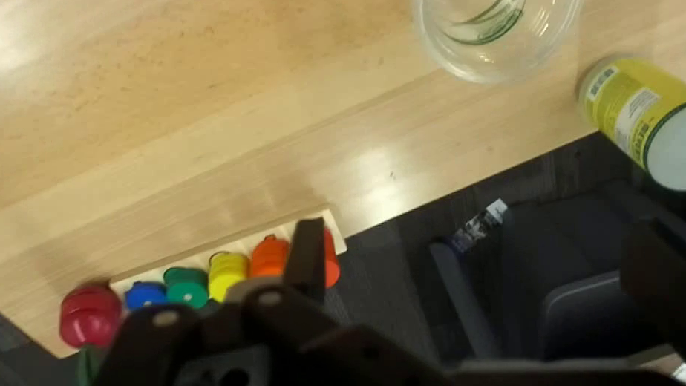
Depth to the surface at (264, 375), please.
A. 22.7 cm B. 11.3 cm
B.

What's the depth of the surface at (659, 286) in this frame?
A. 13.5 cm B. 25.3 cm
A.

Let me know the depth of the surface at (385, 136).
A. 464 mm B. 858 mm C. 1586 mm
A.

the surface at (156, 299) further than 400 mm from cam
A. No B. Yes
B.

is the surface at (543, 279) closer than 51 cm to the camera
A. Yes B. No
B.

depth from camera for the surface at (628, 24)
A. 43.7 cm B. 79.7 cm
A.

